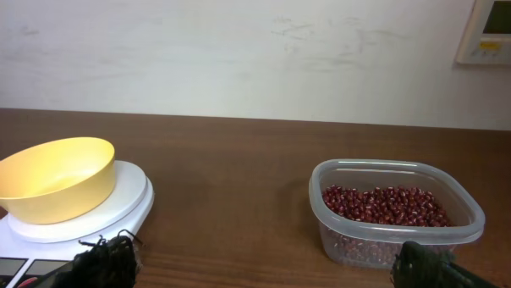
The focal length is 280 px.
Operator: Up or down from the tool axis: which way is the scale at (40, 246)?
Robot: Down.
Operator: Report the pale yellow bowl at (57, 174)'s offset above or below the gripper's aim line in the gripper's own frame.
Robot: 96 millimeters down.
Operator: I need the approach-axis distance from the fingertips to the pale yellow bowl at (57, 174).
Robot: 223 millimeters.
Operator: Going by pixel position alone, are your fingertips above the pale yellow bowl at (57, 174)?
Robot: No.
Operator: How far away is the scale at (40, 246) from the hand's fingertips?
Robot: 295 millimeters.
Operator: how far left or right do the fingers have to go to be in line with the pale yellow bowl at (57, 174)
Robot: 265 millimeters left.
